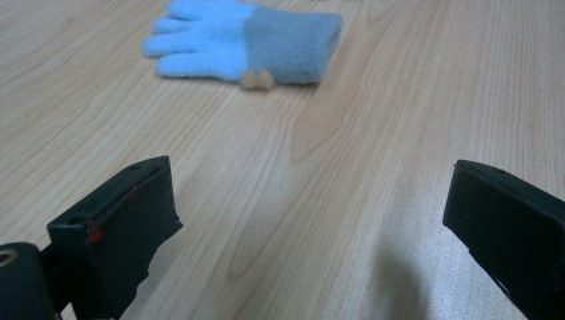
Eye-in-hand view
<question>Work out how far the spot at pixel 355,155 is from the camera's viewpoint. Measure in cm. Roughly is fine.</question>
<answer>14</answer>
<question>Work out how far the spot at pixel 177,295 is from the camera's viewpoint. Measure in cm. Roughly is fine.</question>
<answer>11</answer>
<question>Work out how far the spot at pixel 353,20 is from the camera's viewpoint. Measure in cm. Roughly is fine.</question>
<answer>21</answer>
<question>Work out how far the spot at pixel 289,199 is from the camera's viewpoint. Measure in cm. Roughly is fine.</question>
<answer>13</answer>
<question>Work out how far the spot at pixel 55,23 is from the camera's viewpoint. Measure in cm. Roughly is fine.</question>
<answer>23</answer>
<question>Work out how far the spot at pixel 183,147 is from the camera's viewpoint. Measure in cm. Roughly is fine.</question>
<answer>15</answer>
